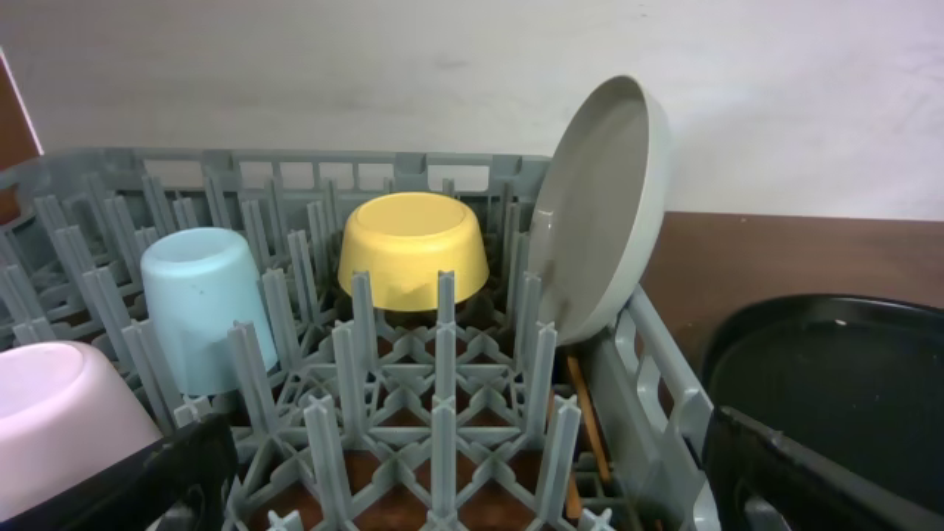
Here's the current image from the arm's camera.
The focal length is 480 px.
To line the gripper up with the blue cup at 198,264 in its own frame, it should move 149 mm to the left and 41 mm down.
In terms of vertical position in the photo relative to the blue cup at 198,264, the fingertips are further down.
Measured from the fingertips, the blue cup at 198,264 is 224 mm away.
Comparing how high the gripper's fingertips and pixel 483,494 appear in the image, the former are higher.
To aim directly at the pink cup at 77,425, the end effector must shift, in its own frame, down.
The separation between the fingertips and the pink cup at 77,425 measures 170 mm.
